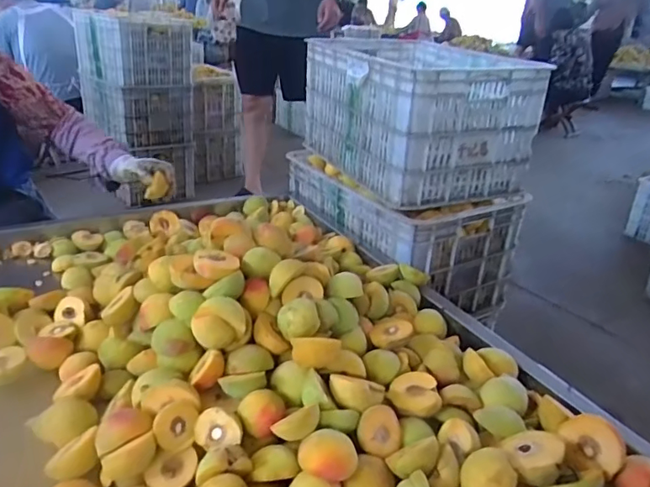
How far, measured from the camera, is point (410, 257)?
1.05m

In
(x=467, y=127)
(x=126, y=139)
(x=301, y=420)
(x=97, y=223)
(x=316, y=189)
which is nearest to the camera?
(x=301, y=420)

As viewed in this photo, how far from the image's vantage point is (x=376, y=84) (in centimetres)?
107.5

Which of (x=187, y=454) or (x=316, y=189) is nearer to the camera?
(x=187, y=454)

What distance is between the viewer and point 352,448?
0.57 metres

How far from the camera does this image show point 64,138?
4.216 ft

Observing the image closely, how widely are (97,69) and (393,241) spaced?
1875mm

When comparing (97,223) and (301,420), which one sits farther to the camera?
(97,223)

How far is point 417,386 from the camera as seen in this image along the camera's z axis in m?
0.68

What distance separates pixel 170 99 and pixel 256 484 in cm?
214.7

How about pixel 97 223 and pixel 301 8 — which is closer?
pixel 97 223

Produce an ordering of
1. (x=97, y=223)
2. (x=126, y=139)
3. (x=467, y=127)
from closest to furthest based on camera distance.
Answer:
(x=467, y=127)
(x=97, y=223)
(x=126, y=139)

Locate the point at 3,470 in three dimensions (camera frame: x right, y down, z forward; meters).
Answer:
(-0.390, 0.276, 0.639)

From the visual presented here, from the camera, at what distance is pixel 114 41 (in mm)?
2231

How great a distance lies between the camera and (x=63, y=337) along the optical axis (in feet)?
2.53

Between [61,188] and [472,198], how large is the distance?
213.9cm

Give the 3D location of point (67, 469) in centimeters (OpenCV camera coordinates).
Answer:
(-28.2, 24.8, 57.7)

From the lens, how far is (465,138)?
3.481 feet

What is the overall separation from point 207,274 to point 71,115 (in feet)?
2.63

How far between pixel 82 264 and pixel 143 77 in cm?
153.5

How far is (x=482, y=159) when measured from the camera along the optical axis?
110.2cm

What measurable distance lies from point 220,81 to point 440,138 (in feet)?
6.64

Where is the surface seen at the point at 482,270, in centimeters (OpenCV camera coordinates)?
(35.7, 6.2, 119.4)
